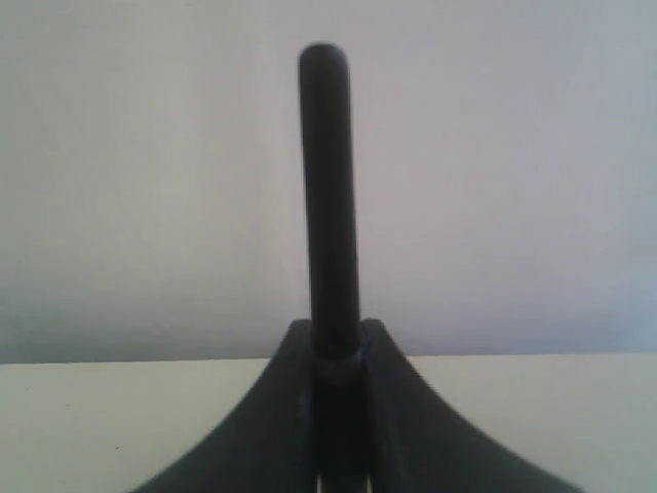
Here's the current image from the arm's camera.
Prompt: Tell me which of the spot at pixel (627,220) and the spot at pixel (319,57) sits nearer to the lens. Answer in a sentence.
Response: The spot at pixel (319,57) is in front.

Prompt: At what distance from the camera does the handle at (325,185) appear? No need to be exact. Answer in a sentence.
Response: I'd estimate 0.09 m.

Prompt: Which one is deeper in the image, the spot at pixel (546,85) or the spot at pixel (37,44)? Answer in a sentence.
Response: The spot at pixel (37,44) is deeper.

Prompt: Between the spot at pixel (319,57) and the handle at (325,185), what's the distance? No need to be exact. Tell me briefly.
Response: Estimated: 0.02 m.

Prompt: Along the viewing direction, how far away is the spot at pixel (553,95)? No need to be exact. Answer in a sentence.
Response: It's roughly 0.51 m from the lens.

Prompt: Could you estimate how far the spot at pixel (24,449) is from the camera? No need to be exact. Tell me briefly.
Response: Estimated at 0.63 m.

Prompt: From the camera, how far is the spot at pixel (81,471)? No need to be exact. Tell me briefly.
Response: 0.58 m, roughly.

